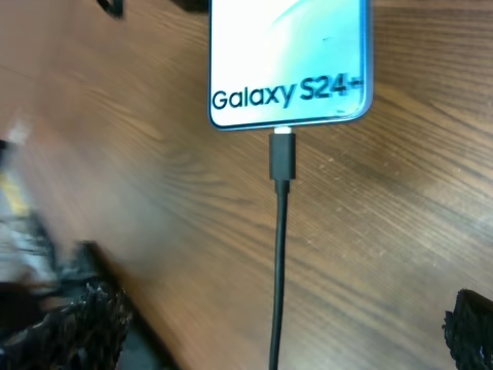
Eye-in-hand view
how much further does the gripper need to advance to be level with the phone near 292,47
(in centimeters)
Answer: roughly 7.5 cm
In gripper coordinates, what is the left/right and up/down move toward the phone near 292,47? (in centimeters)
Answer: left 0.1 cm, then up 6.5 cm
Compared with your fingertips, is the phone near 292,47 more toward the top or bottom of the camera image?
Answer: top
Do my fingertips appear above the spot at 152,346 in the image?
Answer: yes
